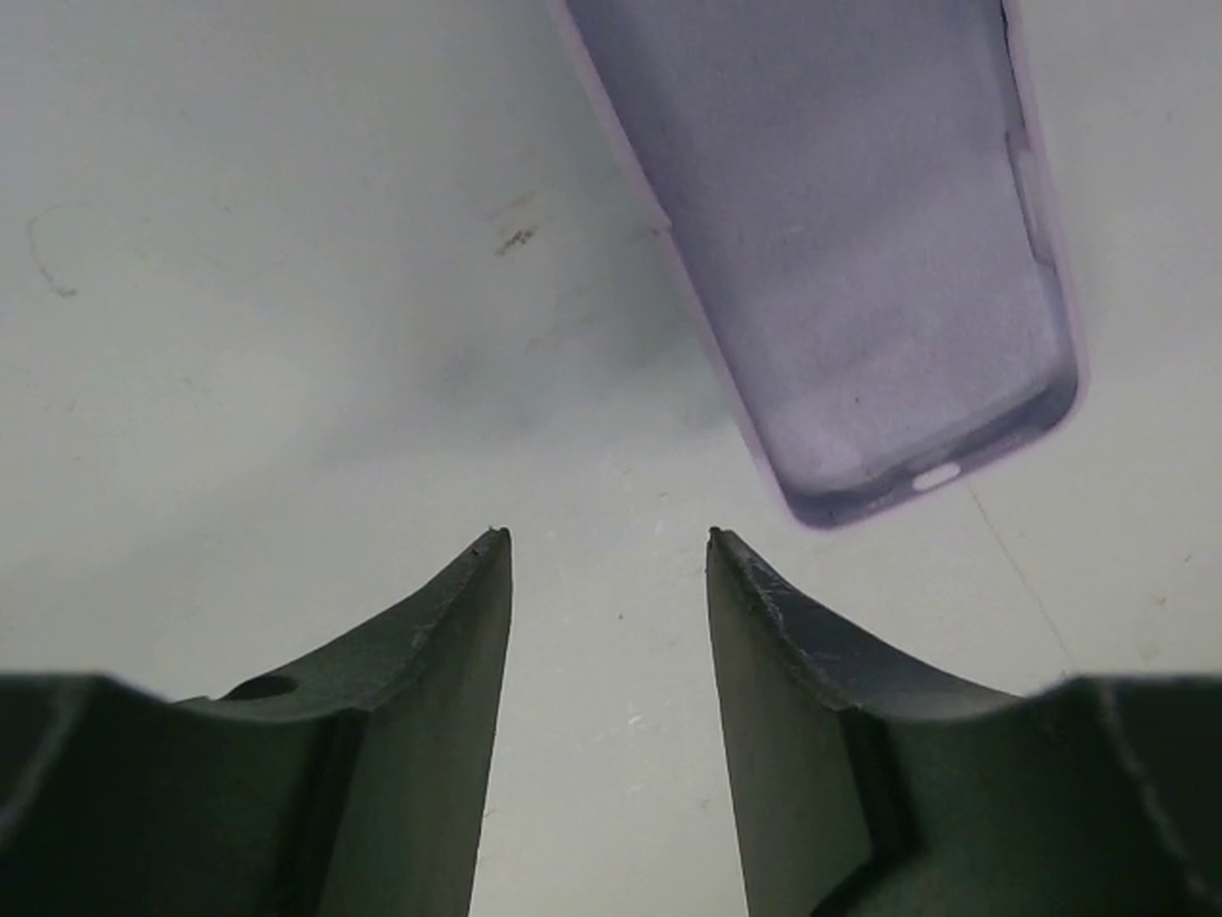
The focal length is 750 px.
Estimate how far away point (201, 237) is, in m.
0.151
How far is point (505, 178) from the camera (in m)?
0.150
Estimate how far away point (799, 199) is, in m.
0.151
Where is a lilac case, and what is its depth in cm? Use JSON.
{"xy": [837, 161], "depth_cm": 14.8}
